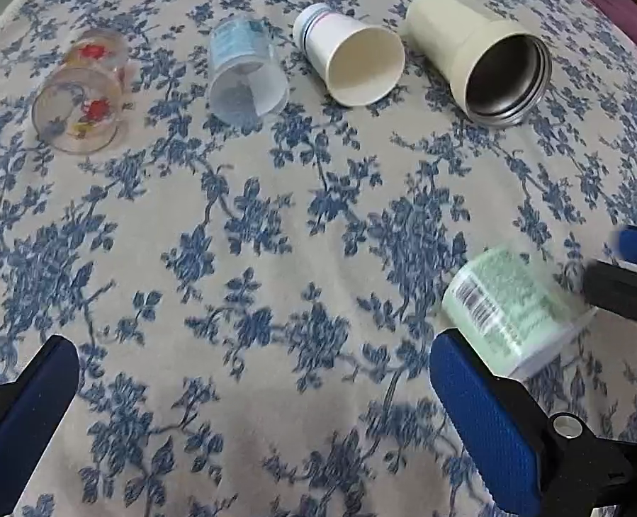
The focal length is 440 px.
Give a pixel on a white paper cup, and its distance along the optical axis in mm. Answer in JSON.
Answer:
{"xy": [353, 55], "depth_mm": 299}

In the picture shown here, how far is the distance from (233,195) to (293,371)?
122mm

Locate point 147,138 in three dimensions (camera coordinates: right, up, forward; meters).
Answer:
(-0.126, 0.088, 0.295)

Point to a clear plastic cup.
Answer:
(246, 73)

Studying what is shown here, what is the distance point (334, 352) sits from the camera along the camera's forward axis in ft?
0.743

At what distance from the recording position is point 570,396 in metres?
0.220

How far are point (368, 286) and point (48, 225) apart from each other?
0.208 meters

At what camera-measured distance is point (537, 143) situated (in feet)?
1.101

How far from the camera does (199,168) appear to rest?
0.285 meters

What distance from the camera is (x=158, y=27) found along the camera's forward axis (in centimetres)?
38.7

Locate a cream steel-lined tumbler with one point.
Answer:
(480, 55)

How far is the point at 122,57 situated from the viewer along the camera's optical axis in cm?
29.2

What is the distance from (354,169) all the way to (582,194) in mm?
195

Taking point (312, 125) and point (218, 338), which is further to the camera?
point (312, 125)

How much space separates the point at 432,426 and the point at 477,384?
0.129 meters

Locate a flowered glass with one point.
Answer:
(83, 94)

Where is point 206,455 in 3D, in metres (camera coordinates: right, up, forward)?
(-0.050, -0.096, 0.190)

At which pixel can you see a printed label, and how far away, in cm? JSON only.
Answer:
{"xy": [512, 310], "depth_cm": 19.3}

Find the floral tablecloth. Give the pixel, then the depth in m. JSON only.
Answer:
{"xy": [222, 243], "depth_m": 0.255}

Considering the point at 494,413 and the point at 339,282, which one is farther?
the point at 339,282

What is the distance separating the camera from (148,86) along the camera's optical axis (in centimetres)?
33.1

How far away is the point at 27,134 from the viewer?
0.946ft

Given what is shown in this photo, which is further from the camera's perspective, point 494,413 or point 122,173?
point 122,173
